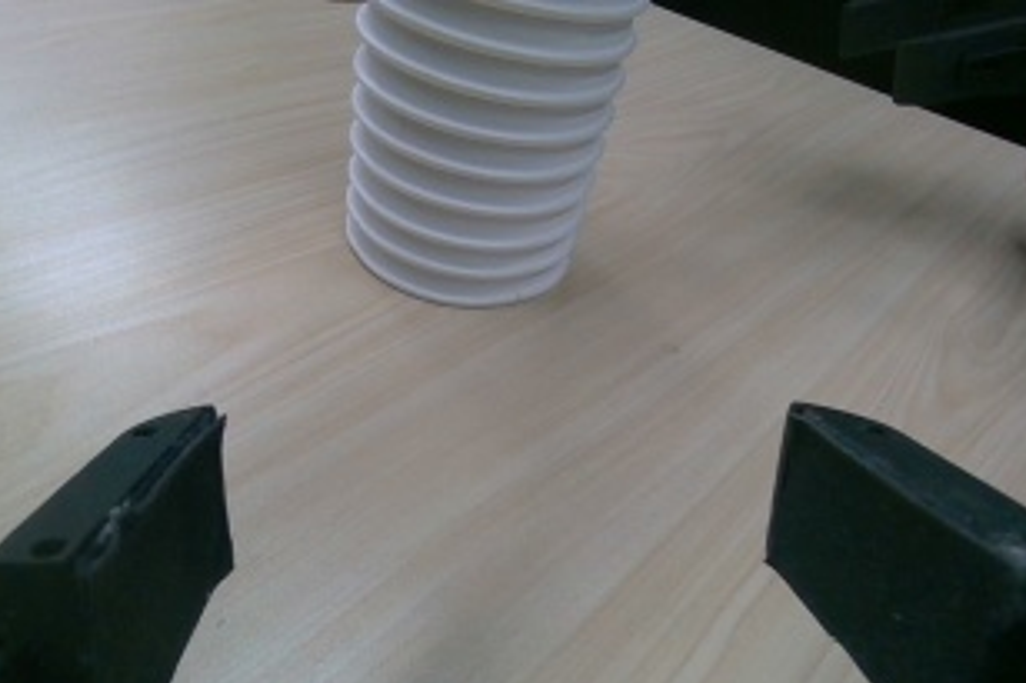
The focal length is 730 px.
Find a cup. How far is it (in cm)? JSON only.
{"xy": [491, 74], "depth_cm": 20.0}
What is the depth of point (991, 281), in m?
0.325
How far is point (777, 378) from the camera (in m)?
0.251
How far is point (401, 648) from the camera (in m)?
0.162
